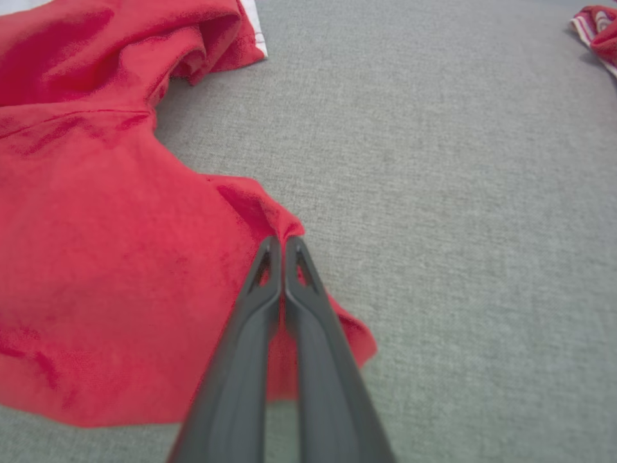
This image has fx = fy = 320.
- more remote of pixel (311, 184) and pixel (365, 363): pixel (311, 184)
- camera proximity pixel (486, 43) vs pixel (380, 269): pixel (380, 269)
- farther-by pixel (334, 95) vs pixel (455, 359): 7 centimetres
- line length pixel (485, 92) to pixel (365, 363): 17 centimetres
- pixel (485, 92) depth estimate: 19 centimetres
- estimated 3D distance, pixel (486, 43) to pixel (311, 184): 19 centimetres
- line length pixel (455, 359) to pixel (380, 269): 4 centimetres
